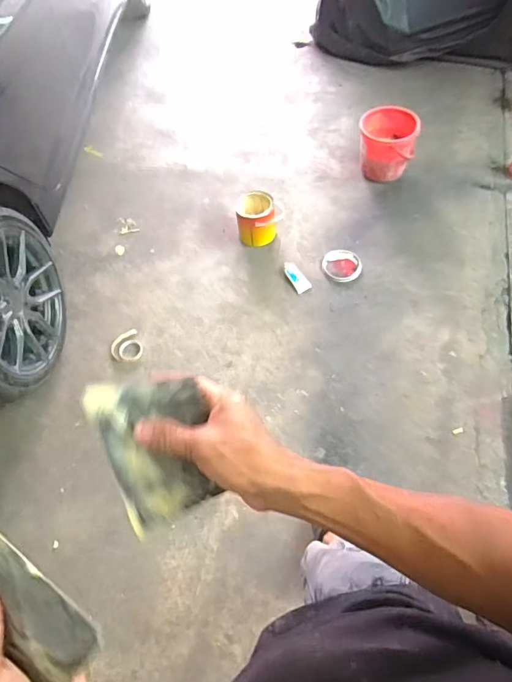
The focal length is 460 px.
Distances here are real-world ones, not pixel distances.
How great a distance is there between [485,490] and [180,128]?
2080mm

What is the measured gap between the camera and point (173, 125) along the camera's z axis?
7.699 feet

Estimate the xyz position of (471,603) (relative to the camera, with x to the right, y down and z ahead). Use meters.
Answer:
(0.159, 0.194, 0.343)

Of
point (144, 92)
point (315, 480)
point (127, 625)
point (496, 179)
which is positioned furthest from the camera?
point (144, 92)

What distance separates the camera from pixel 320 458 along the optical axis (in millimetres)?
1444

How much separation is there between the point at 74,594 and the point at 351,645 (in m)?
1.163

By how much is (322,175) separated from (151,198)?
763 millimetres

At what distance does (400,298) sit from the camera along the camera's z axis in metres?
1.679

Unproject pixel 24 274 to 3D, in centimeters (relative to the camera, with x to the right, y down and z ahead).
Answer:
(-74.6, -21.4, 149.1)

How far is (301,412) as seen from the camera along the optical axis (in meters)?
1.516

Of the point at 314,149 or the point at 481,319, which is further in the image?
the point at 314,149

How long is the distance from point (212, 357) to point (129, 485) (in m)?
1.223

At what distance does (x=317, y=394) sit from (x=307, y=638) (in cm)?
115.0

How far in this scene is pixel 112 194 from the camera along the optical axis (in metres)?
2.067

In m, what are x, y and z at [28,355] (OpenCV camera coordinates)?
(-0.729, 0.048, 1.484)

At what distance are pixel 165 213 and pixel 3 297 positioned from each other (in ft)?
2.670

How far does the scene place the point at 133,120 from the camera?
235.1 centimetres

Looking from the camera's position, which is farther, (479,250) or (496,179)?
(496,179)

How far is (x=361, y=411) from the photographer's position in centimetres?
148.9

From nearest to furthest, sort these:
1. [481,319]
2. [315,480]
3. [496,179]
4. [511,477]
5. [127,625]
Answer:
[315,480], [127,625], [511,477], [481,319], [496,179]

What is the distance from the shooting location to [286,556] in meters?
1.276

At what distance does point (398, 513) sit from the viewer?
1.166 ft

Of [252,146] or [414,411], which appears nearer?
[414,411]
